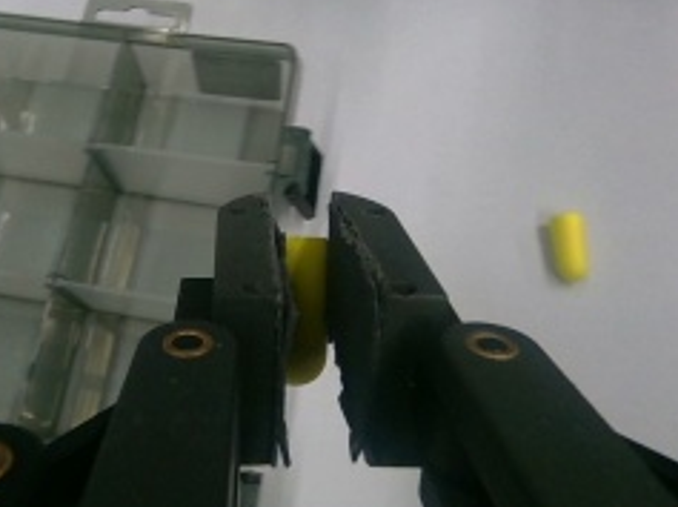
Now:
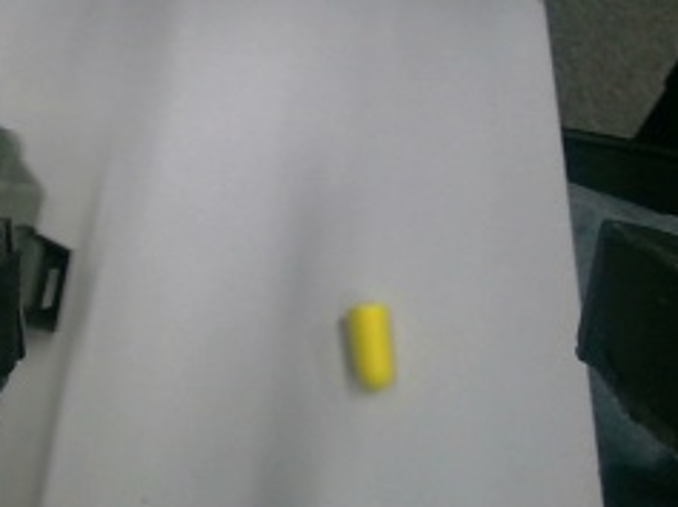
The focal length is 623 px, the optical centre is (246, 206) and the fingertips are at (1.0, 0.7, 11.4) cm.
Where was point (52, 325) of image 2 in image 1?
[312, 215]
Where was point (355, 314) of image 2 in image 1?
[557, 221]
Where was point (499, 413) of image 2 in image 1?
[673, 305]
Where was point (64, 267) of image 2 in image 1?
[320, 167]
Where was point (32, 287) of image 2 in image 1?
[306, 179]
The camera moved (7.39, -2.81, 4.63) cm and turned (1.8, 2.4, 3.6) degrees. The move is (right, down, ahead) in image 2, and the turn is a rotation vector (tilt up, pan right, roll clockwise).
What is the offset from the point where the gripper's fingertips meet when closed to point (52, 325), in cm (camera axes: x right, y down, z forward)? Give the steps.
Same point in image 1: (312, 215)
Lens distortion: small
With the camera's turn undone = (312, 215) rotated by (-1.8, -2.4, -3.6) degrees = (287, 231)
Parallax in x = 287 - 52 = 235 px
Pixels from centre = 287 - 246 = 41 px
Depth = (focal length * move right - pixels from centre * move ahead) / parallax = (623 * 7.39 - 41 * 4.63) / 235 = (4603.97 - 189.83) / 235 = 4414.14 / 235 = 18.8 cm
Right of the camera = (x - centre x) * depth / focal length = (52 - 246) * 18.8 / 623 = -5.9 cm
Down from the camera = (y - centre y) * depth / focal length = (325 - 206) * 18.8 / 623 = 3.6 cm
From the fingertips = (right, down, depth) - fingertips = (-5.9, 3.6, 18.8) - (1.0, 0.7, 11.4) = (-6.9, 2.9, 7.4) cm
Between the fingers? no
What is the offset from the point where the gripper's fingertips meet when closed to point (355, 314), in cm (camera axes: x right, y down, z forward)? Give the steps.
Same point in image 1: (557, 221)
Lens distortion: small
With the camera's turn undone = (557, 221) rotated by (-1.8, -2.4, -3.6) degrees = (526, 222)
Parallax in x = 526 - 355 = 171 px
Pixels from centre = 526 - 246 = 280 px
Depth = (focal length * move right - pixels from centre * move ahead) / parallax = (623 * 7.39 - 280 * 4.63) / 171 = (4603.97 - 1296.4) / 171 = 3307.57 / 171 = 19.3 cm
Right of the camera = (x - centre x) * depth / focal length = (355 - 246) * 19.3 / 623 = 3.4 cm
Down from the camera = (y - centre y) * depth / focal length = (314 - 206) * 19.3 / 623 = 3.3 cm
From the fingertips = (right, down, depth) - fingertips = (3.4, 3.3, 19.3) - (1.0, 0.7, 11.4) = (2.4, 2.6, 7.9) cm
Between the fingers? no
